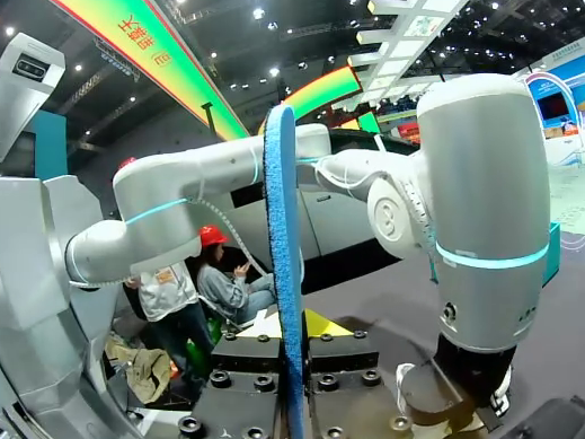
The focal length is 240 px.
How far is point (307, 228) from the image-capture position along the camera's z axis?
2.677 meters

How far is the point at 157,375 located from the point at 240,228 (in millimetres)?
1796

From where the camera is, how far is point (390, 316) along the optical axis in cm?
60.6

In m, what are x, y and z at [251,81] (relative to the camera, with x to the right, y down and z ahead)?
(-0.991, -3.351, 5.088)

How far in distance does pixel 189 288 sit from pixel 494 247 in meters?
1.477

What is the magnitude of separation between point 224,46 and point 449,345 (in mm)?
5153

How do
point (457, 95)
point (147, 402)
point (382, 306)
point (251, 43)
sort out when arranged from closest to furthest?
point (457, 95)
point (382, 306)
point (147, 402)
point (251, 43)

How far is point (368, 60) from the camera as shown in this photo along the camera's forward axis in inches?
191.16

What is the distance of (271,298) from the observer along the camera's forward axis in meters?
1.869

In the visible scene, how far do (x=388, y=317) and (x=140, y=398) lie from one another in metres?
1.646

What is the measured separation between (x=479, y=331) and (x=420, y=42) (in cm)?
664.8

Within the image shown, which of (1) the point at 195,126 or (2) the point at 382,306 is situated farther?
(1) the point at 195,126

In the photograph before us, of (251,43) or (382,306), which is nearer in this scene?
(382,306)

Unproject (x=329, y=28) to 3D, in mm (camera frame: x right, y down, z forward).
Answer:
(764, -4005, 3801)

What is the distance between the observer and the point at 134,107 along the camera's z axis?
4.218 metres

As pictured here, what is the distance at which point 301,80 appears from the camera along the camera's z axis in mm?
5373

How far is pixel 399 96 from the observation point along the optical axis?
590.2cm

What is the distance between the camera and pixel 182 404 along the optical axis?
123.2 cm

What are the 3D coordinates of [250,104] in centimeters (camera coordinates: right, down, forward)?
(-106.3, -292.9, 553.9)

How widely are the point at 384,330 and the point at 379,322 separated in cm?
4.8

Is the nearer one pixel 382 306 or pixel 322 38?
pixel 382 306

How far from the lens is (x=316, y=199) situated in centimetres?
265.8

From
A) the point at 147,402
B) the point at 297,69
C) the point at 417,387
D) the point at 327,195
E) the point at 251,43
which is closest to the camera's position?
the point at 417,387
